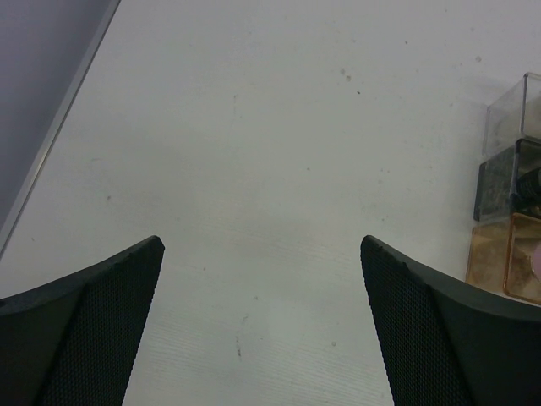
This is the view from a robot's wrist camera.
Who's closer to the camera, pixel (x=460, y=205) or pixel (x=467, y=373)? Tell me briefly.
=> Pixel (x=467, y=373).
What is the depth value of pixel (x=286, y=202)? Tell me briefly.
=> The depth is 368 millimetres.
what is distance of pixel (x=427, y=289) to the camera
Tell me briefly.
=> 87 millimetres.
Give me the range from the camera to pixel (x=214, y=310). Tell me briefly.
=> Maybe 336 millimetres.
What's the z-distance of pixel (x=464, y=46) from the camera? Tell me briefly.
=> It's about 434 millimetres away.
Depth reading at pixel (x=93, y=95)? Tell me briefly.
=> I'd estimate 384 millimetres.
